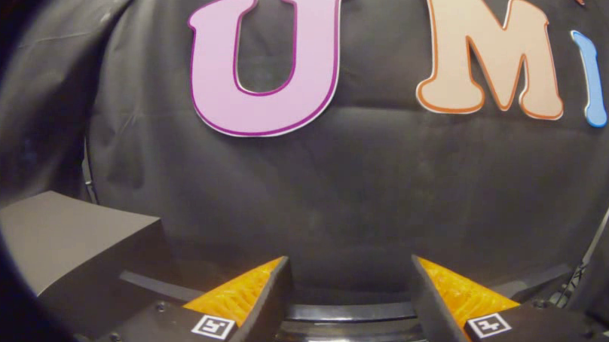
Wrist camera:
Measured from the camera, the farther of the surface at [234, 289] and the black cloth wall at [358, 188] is the black cloth wall at [358, 188].
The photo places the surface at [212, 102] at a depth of 362 mm.
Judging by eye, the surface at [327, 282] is 395 mm from the camera.
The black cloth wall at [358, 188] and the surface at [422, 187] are 97 mm apart.
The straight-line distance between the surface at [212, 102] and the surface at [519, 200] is 558 mm.
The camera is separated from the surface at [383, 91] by 314 mm.
